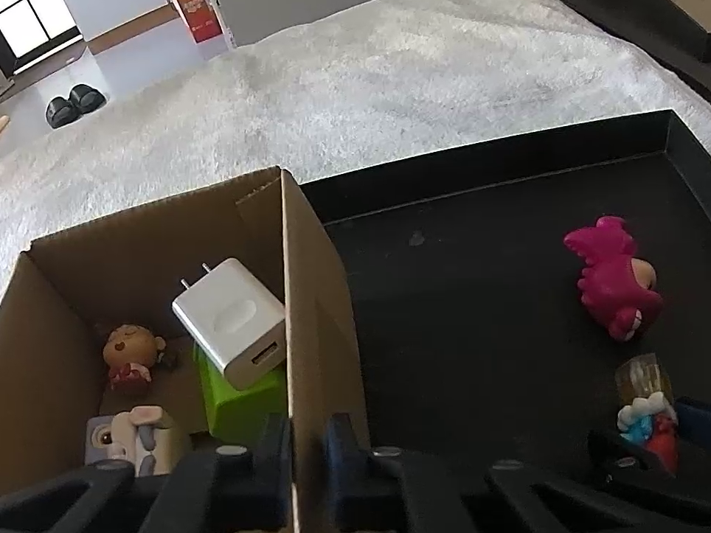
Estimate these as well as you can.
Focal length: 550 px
Q: Suppose a fan blew on the charger from the side that faces away from the centre of the picture. Which way would it get pushed, left or right?
A: Right.
Q: If the robot kept only the right half of the image, would the charger still be visible?
A: No.
Q: Which of the charger or the green block near column 243, row 405 survives longer if the picture is cropped downward from its top?
A: The green block.
Q: After applying np.flipud to the image, which would appear lower, the charger or the green block near column 243, row 405?
A: The charger.
